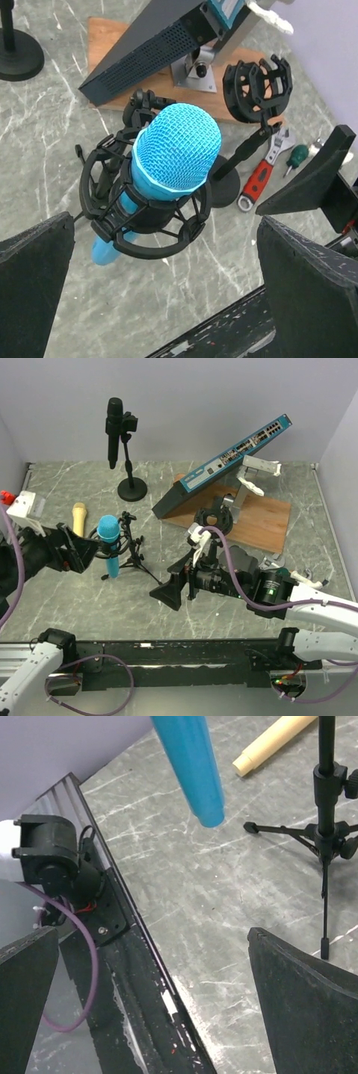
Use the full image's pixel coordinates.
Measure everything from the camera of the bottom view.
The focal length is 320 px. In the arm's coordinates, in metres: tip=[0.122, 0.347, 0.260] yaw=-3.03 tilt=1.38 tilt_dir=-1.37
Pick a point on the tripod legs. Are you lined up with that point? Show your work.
Tripod legs: at (333, 839)
Going straight down, the gripper lands at: (255, 1008)
Gap right in the picture ≈ 0.108 m
Gap up in the picture ≈ 0.143 m
Picture right, in the arm's axes = (cos(yaw), sin(yaw)) = (cos(-3.03), sin(-3.03)) = (-0.994, -0.111)
Picture up, in the arm's axes = (-sin(yaw), cos(yaw)) = (0.111, -0.994)
Move = gap right * picture right + gap up * picture up = 0.108 * (-0.994, -0.111) + 0.143 * (0.111, -0.994) = (-0.091, -0.154) m
Target = tip + move = (0.122, 0.347) + (-0.091, -0.154) = (0.031, 0.193) m
Distance to move = sqrt((-0.091)^2 + (-0.154)^2) = 0.179 m
Lined up (within 0.02 m)? 0.179 >= 0.02, so no
